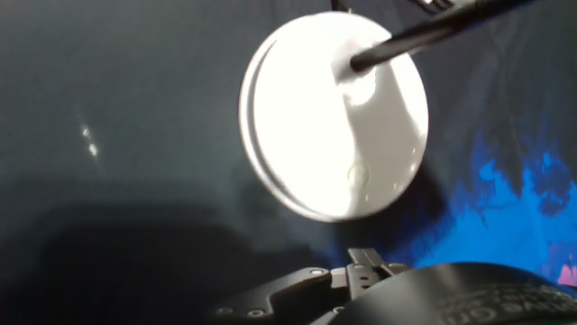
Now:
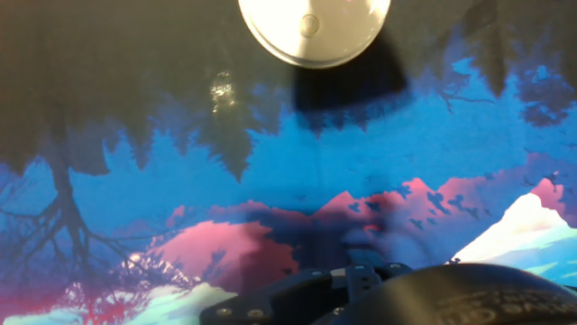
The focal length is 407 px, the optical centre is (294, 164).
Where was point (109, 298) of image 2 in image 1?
out of view
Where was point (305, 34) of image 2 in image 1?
[354, 188]
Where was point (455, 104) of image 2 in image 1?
[489, 215]
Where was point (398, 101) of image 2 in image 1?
[440, 229]
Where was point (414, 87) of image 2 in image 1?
[451, 207]
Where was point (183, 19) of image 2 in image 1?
[173, 194]
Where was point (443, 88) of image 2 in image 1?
[476, 200]
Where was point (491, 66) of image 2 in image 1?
[510, 165]
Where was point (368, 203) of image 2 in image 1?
out of view
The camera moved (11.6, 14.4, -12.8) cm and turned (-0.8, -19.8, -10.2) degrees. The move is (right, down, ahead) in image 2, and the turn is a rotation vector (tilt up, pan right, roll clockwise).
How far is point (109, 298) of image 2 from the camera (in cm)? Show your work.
In image 1: out of view, so can't triangulate
Estimated depth ≈ 38.6 cm
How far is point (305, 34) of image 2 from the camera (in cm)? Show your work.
In image 1: (354, 188)
Lens distortion: small
Without the rotation = (354, 188) rotated by (0.8, 19.8, 10.2) degrees = (505, 210)
Shift in x = 505 − 305 = 200 px
Pixels from centre = 505 − 294 = 211 px
Depth = (focal length × move right − pixels from centre × move ahead) / shift = (407 × 11.6 − 211 × (-12.8)) / 200 = (4721.2 − (-2700.8)) / 200 = 7422 / 200 = 37.1 cm
